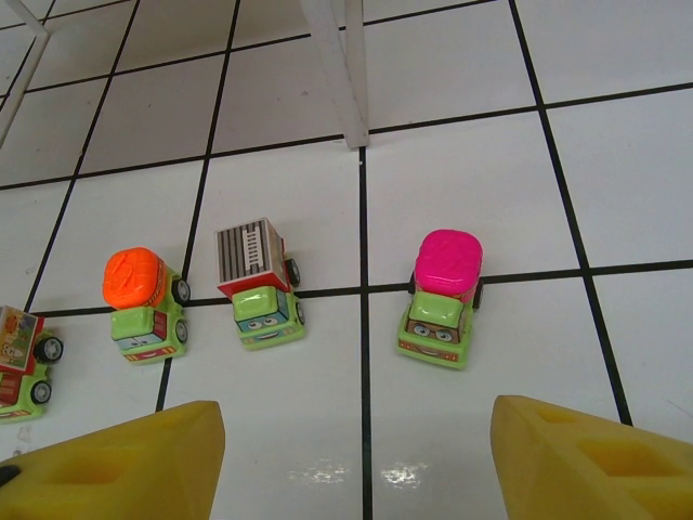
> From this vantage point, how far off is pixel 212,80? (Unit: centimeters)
Somewhere near 30.4 cm.
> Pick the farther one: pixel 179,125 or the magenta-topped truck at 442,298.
Pixel 179,125 is further away.
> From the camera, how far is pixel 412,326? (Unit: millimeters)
Estimated at 170 mm.
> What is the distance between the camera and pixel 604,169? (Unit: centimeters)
20.9 cm, roughly.
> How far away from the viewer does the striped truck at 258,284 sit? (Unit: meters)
0.186 m or so.
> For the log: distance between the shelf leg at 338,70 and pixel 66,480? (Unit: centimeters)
Just about 18.4 cm.
